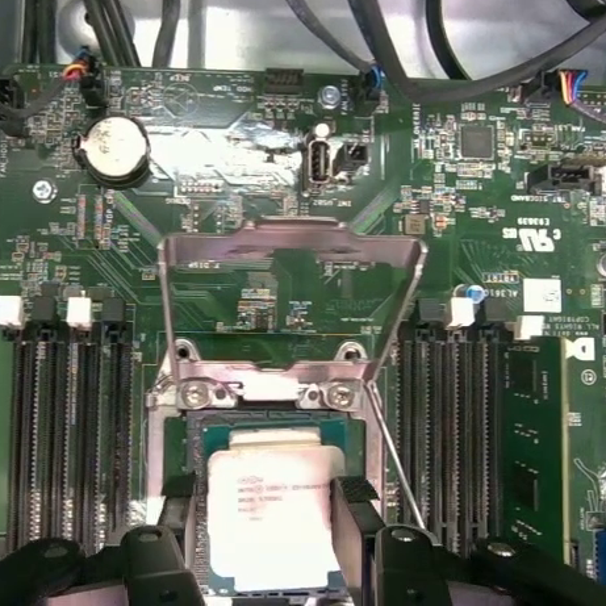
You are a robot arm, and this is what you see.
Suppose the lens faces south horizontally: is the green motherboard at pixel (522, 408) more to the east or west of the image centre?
west
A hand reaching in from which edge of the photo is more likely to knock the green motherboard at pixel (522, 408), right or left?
right
